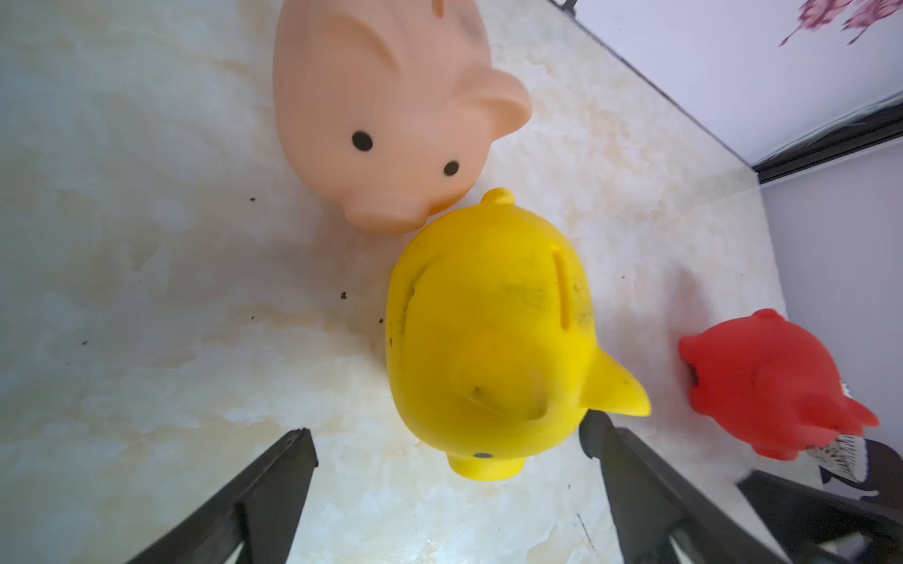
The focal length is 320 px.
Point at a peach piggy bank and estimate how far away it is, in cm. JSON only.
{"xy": [396, 104], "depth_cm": 11.2}
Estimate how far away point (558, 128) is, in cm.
31.3
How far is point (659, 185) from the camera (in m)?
0.40
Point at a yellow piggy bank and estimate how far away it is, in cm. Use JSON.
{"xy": [500, 367], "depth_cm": 10.4}
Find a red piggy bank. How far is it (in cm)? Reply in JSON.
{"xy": [769, 388], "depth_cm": 27.0}
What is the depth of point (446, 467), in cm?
18.8
